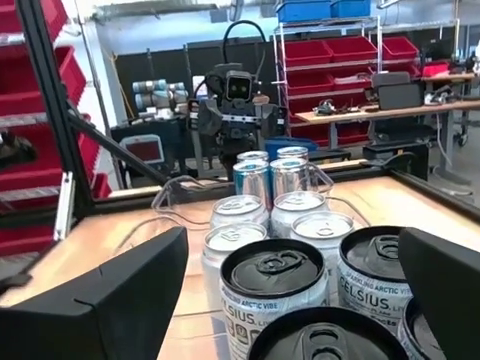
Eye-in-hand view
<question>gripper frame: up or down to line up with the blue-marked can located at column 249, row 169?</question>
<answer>down</answer>
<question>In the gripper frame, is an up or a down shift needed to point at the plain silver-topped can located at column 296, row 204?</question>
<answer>down</answer>
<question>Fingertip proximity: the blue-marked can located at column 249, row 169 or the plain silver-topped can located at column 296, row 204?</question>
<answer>plain silver-topped can</answer>
